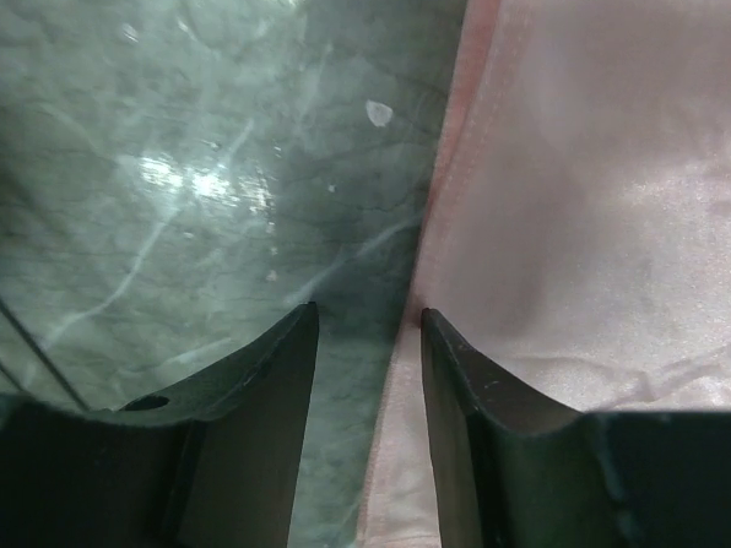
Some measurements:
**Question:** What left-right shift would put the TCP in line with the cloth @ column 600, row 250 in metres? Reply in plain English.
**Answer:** The sideways correction needed to align the end effector with the cloth is 0.073 m right.

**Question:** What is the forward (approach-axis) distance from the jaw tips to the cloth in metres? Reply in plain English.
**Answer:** The forward distance from the fingertips along the tool axis to the cloth is 0.017 m.

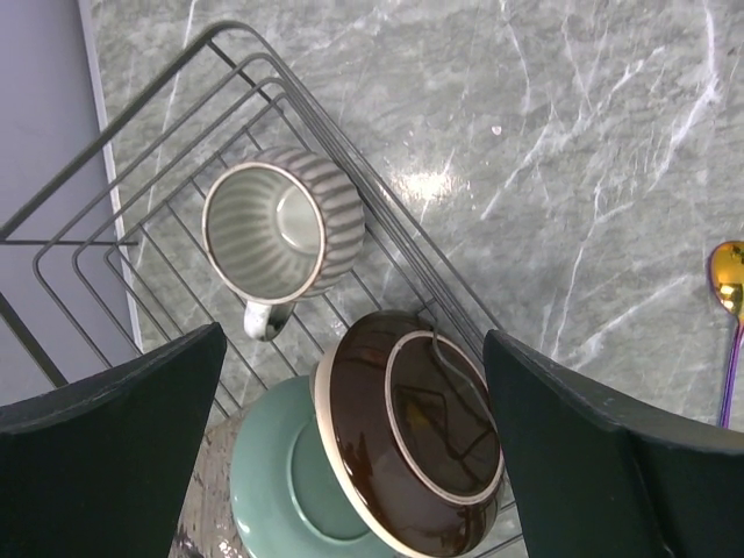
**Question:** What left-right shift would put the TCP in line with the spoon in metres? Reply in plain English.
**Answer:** The sideways correction needed to align the end effector with the spoon is 0.261 m right.

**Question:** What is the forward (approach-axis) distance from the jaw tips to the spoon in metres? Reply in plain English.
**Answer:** The forward distance from the fingertips along the tool axis to the spoon is 0.141 m.

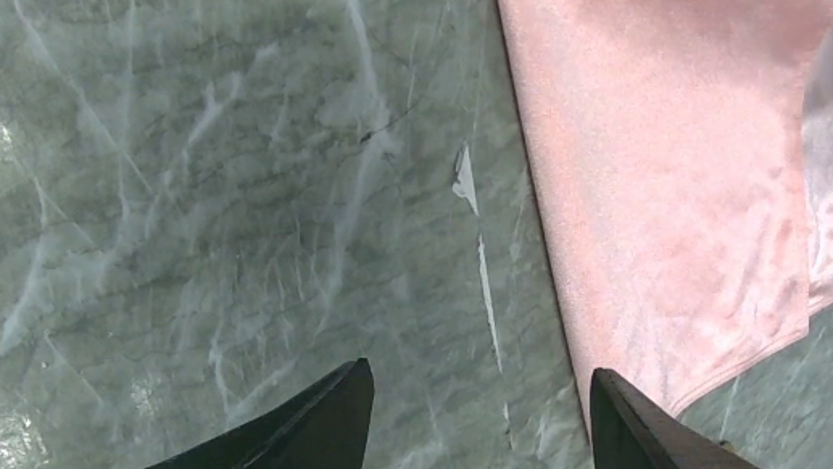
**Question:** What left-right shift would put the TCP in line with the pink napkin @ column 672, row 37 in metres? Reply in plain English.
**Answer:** The sideways correction needed to align the end effector with the pink napkin @ column 672, row 37 is 0.079 m right.

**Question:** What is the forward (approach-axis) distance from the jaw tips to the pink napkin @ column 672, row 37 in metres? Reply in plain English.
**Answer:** The forward distance from the fingertips along the tool axis to the pink napkin @ column 672, row 37 is 0.192 m.

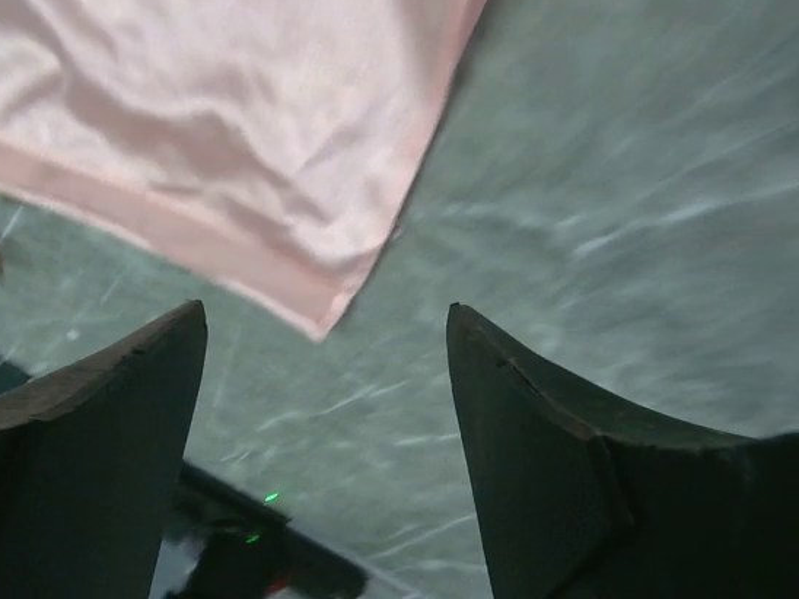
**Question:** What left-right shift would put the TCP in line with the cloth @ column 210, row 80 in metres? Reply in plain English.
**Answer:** The sideways correction needed to align the end effector with the cloth is 0.060 m left.

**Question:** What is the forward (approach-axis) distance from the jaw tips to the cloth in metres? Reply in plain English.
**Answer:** The forward distance from the fingertips along the tool axis to the cloth is 0.157 m.

